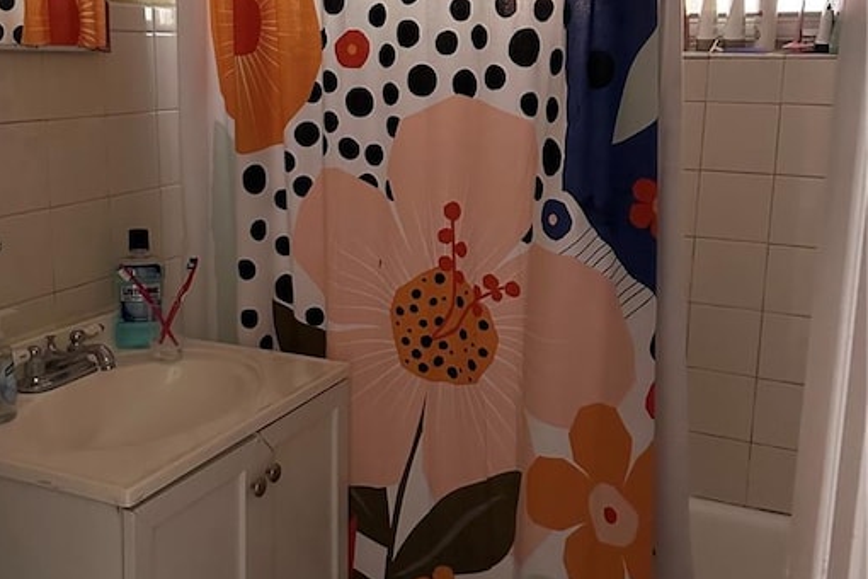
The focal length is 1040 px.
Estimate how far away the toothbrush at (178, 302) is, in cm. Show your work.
Edge pixels: (192, 257), (168, 347)
True size across the view ≈ 19.2 cm
Size in the image = sqrt((192 - 168)^2 + (347 - 257)^2) = 93 px
Depth = focal length * true size / size in the image = 1040 * 19.2 / 93 = 214.7 cm
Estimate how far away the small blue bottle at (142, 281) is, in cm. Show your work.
Edge pixels: (141, 228), (138, 348)
True size across the view ≈ 24.4 cm
Size in the image = sqrt((141 - 138)^2 + (348 - 228)^2) = 120 px
Depth = focal length * true size / size in the image = 1040 * 24.4 / 120 = 211.5 cm
